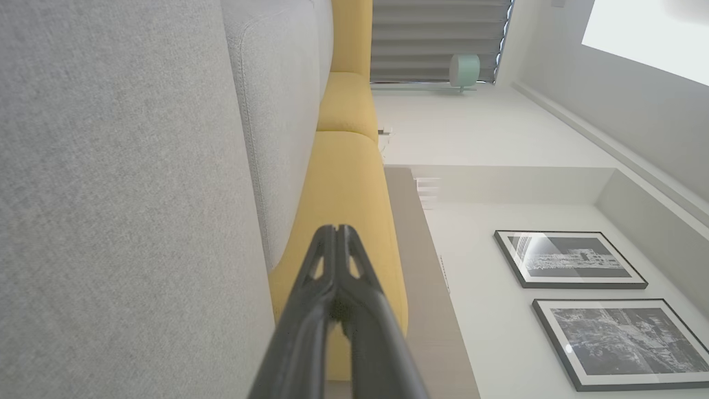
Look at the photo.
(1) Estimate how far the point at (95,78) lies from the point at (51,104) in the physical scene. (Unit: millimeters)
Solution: ~31 mm
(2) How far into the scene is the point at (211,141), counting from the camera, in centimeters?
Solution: ~29.4 cm
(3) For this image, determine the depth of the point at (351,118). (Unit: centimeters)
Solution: ~181.1 cm
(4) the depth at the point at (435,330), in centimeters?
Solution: ~110.8 cm
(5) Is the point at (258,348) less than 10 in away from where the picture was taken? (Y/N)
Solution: N
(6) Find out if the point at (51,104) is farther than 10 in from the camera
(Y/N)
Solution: N
